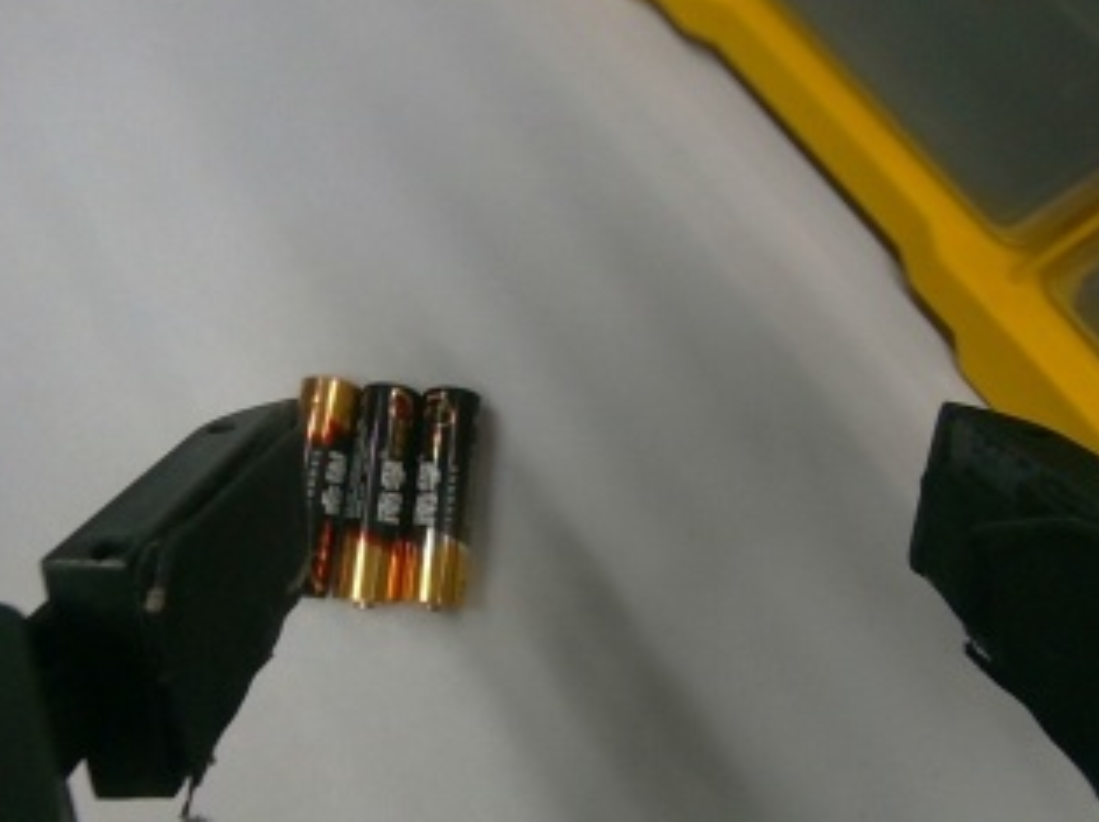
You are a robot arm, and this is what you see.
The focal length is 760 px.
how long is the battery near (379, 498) approx. 4.9cm
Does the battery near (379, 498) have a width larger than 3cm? no
